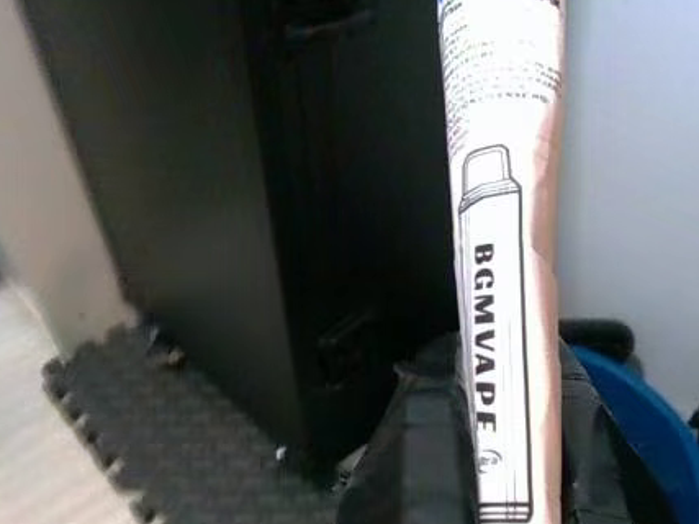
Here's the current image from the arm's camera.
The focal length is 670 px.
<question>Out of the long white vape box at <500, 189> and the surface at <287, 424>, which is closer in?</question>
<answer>Closer: the long white vape box at <500, 189></answer>
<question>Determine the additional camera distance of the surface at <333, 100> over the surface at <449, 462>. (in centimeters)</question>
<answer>Looks like 50.7 cm.</answer>
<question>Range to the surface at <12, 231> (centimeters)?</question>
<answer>About 97.9 cm from the camera.</answer>
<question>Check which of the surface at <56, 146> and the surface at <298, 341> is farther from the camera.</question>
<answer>Probably the surface at <56, 146>.</answer>
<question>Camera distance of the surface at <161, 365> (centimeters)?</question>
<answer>It's about 107.0 cm away.</answer>
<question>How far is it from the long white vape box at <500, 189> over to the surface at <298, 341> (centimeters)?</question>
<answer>approx 64.6 cm</answer>
